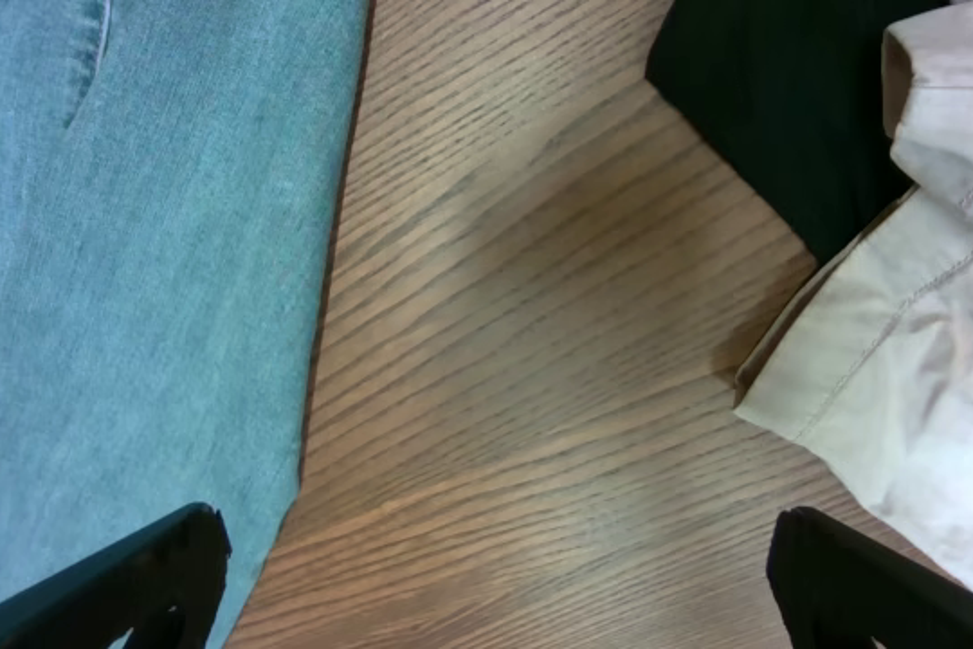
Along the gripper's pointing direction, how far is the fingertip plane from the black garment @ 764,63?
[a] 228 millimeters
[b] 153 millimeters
b
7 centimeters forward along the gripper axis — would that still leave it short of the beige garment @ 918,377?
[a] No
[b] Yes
b
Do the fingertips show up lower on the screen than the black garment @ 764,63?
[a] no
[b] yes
b
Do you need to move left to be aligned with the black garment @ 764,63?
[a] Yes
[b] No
b
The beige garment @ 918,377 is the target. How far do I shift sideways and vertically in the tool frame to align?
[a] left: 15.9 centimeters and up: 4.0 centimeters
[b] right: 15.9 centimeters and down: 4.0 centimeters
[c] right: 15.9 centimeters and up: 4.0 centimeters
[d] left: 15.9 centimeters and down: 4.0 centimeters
b
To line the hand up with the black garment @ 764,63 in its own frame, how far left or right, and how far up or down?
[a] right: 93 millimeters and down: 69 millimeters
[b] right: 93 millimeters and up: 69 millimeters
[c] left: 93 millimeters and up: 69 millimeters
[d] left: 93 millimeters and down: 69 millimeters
b
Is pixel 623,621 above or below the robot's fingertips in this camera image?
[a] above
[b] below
b
